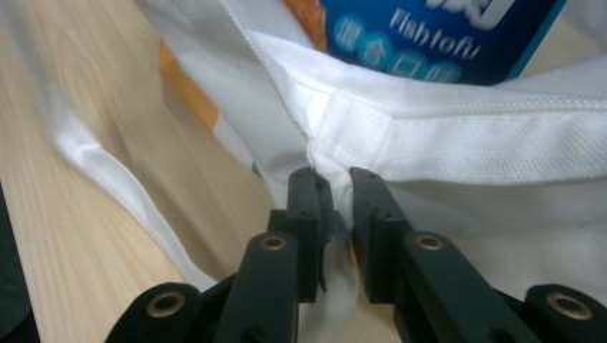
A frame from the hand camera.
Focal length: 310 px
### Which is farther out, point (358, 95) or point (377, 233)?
Point (358, 95).

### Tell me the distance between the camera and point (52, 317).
6.6 inches.

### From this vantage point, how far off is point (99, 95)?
9.4 inches.

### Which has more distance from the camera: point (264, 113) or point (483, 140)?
Point (264, 113).

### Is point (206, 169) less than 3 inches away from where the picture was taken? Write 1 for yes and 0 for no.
0

